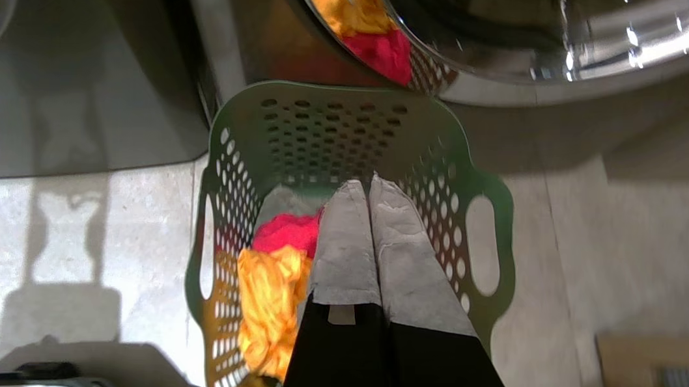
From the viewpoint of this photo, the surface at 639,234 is 84.3 cm away.
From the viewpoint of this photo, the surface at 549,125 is 61.7 cm away.
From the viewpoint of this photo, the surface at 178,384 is 64.3 cm away.
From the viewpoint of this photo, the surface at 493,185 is 43.4 cm away.
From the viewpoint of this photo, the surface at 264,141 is 58.1 cm away.
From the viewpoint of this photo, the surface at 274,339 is 53.1 cm away.
